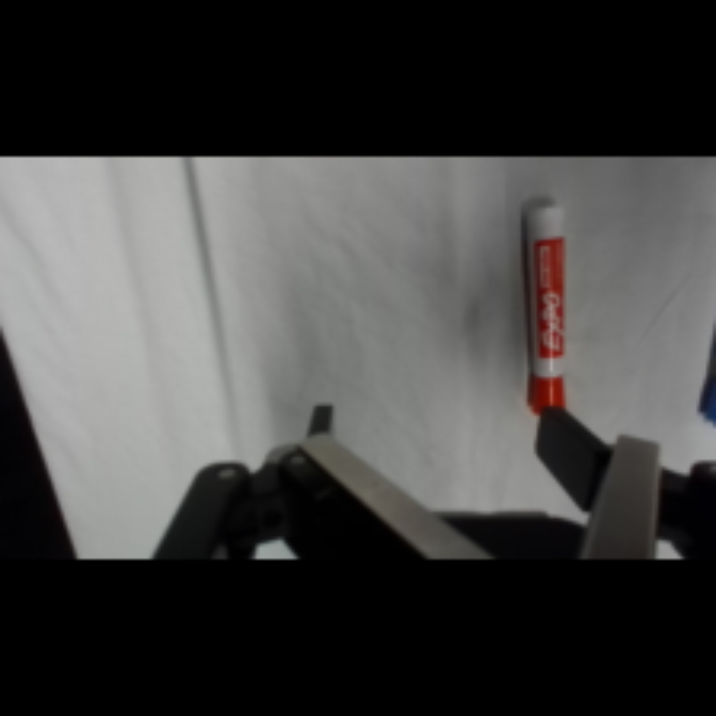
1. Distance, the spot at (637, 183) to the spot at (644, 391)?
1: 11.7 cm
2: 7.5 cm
1
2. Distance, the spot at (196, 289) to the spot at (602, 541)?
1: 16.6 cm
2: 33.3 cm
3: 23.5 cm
3
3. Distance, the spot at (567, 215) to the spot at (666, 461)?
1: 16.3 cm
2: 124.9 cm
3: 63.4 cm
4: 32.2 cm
1
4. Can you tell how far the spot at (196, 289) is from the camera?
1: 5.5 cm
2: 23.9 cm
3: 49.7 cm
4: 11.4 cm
2
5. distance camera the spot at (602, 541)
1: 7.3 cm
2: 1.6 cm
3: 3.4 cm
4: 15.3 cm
1
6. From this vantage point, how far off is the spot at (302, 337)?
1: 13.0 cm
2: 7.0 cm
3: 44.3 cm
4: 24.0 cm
4
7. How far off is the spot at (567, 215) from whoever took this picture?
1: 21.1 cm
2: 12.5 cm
1
